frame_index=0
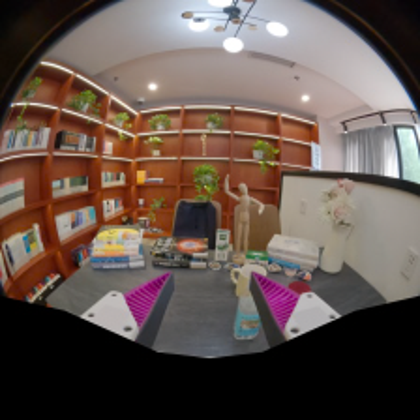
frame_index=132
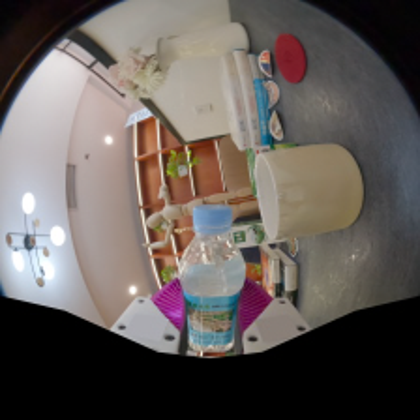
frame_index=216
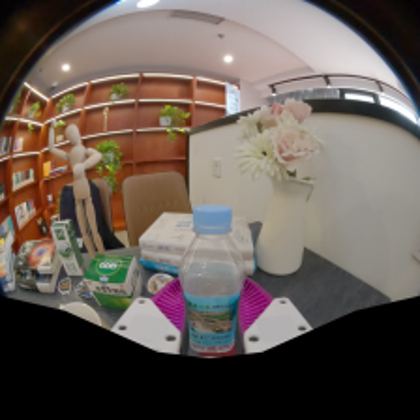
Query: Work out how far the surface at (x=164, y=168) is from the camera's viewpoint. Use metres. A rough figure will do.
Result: 2.2
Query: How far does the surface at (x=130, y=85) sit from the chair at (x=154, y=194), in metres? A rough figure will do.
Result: 2.0
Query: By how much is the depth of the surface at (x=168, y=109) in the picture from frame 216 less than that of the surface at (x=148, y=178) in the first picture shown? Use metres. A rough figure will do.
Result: 0.9
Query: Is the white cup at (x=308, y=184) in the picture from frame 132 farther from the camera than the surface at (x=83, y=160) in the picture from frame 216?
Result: No
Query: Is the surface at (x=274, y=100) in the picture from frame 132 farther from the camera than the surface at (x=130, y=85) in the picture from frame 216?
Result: No
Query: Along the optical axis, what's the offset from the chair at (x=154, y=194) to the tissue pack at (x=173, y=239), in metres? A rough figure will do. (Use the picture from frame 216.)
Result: -0.6
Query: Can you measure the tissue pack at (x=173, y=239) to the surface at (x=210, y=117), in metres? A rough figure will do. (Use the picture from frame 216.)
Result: 2.4
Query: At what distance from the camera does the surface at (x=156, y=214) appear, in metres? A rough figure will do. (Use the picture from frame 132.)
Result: 0.4
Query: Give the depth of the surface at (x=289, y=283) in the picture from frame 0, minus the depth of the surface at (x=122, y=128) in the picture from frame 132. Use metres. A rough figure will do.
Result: -1.7
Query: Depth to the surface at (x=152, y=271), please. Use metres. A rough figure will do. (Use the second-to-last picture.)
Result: 2.4
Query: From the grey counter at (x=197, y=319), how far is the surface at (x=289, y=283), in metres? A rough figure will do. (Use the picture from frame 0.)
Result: 0.3
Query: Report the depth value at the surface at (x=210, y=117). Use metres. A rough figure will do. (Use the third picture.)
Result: 2.2
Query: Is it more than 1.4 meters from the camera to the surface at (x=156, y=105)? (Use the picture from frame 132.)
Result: No
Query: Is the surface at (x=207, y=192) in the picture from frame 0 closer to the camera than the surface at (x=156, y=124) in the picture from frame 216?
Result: No
